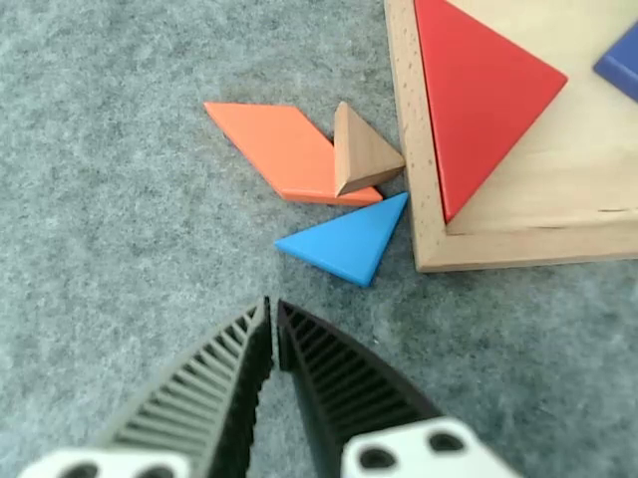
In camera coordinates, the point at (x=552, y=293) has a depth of 14.7 cm.
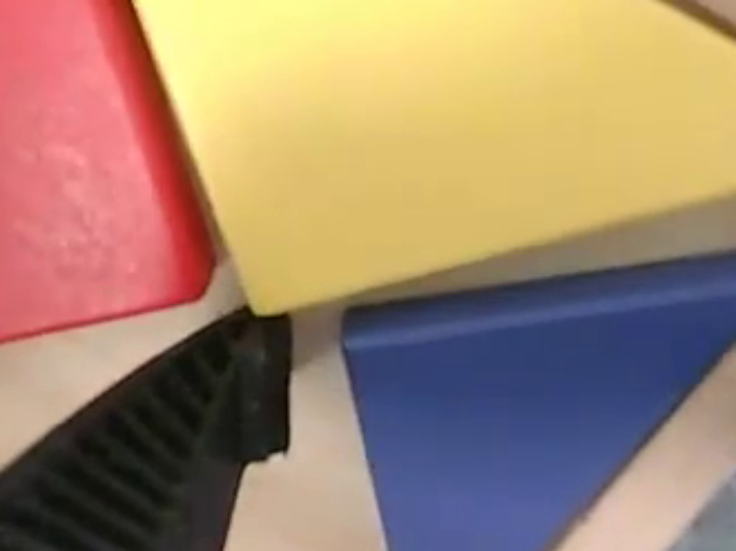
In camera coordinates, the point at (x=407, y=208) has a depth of 10.8 cm.
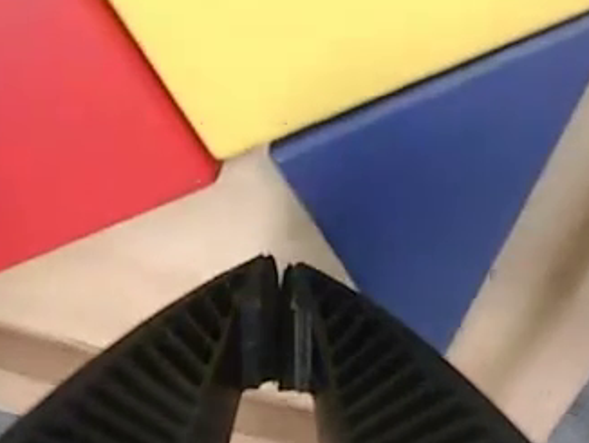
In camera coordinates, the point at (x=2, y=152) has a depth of 11.7 cm.
